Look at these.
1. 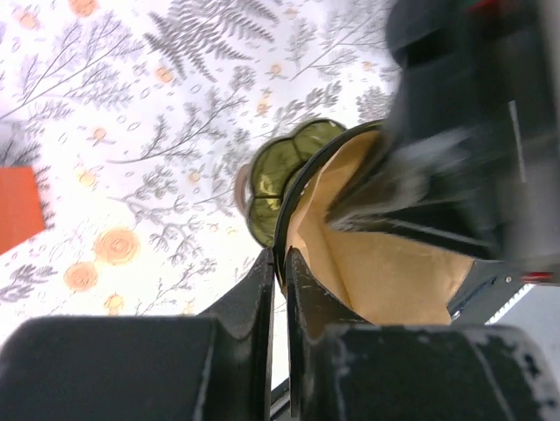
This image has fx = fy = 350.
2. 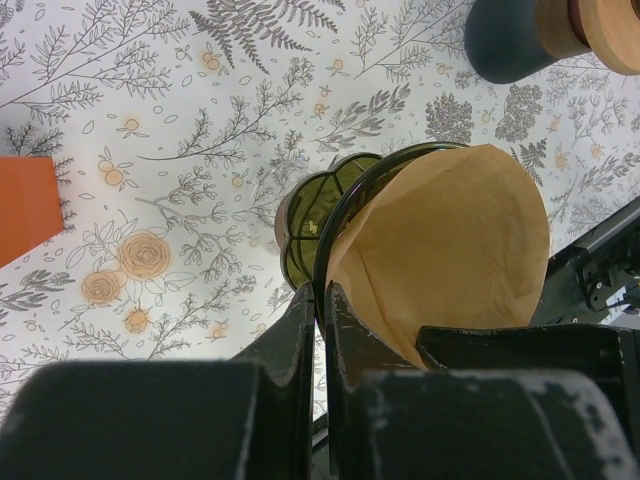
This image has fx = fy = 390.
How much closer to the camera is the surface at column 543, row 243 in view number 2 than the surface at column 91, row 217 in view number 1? 13.5 cm
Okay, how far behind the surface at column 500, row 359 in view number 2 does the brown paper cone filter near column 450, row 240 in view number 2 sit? 2.7 cm
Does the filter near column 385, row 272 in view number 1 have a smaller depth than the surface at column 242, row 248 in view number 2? yes
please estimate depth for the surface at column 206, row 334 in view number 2 34.8 cm
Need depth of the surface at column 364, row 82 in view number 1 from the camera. 38.3 cm
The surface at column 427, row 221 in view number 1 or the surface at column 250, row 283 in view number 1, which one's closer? the surface at column 250, row 283 in view number 1
